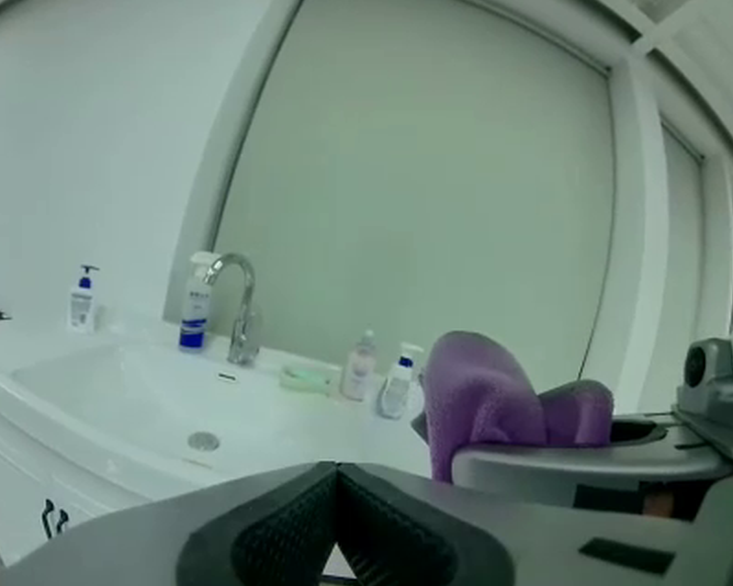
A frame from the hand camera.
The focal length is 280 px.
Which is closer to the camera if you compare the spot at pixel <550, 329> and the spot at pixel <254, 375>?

spot at pixel <254, 375>

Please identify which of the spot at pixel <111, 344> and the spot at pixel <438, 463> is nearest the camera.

spot at pixel <438, 463>

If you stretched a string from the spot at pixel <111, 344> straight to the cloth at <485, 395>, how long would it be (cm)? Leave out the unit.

75.7

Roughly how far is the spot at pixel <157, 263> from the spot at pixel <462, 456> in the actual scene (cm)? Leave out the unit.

85.1

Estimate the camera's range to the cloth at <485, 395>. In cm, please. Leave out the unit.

11.8

